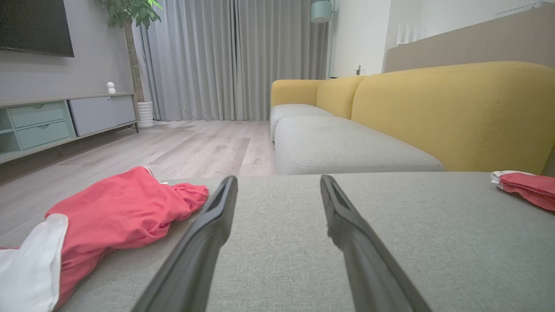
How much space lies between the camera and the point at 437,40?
120.2 cm

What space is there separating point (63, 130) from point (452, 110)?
2.558m

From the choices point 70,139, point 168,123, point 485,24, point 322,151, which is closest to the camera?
point 322,151

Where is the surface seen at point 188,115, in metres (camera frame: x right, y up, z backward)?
(-1.571, 0.871, -3.723)

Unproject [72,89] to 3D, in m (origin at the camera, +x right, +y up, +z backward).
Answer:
(-2.117, 0.778, -2.087)

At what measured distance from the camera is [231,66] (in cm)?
350.7

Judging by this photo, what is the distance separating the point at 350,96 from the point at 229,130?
1.709m

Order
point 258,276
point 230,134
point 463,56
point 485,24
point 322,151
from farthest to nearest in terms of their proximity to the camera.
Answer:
point 230,134
point 463,56
point 485,24
point 322,151
point 258,276

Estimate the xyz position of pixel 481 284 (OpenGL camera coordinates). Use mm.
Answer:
(222, -131, -218)

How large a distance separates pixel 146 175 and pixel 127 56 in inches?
139.85

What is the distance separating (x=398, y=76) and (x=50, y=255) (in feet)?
4.704

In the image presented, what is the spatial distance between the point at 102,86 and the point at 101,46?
1.592 feet

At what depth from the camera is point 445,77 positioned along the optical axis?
32.11 inches

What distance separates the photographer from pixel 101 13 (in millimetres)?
2422

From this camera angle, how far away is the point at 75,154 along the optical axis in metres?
1.832

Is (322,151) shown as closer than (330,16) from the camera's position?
Yes

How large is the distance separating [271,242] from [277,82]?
2873 millimetres

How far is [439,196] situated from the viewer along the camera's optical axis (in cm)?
38.8

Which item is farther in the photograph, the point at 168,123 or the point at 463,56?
the point at 168,123

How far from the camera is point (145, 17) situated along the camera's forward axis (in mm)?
2563

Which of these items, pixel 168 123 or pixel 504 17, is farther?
pixel 168 123

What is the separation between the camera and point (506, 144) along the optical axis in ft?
2.105

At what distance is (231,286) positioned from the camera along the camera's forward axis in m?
0.222
